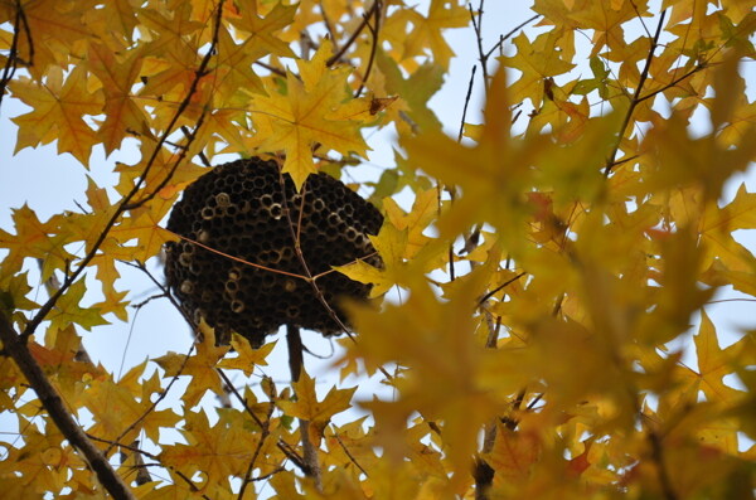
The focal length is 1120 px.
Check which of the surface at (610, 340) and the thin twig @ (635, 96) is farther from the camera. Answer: The thin twig @ (635, 96)
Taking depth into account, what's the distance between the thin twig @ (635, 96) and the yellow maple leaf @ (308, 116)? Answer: 19.1cm
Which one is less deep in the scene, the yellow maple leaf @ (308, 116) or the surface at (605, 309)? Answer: The surface at (605, 309)
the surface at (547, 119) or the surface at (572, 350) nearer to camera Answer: The surface at (572, 350)
